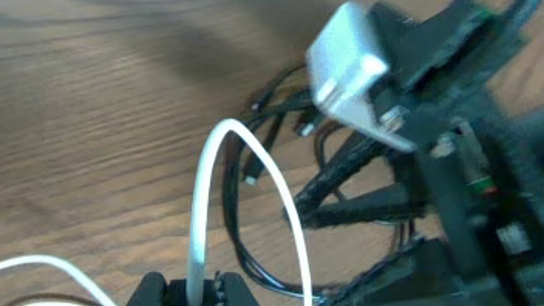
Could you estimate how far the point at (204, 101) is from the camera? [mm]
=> 417
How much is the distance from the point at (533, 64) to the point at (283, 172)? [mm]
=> 356
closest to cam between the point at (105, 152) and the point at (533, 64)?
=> point at (105, 152)
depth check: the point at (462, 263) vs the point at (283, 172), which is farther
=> point at (283, 172)
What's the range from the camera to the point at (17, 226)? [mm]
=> 320
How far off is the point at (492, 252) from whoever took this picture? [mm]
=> 176
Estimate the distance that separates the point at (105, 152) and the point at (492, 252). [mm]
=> 274
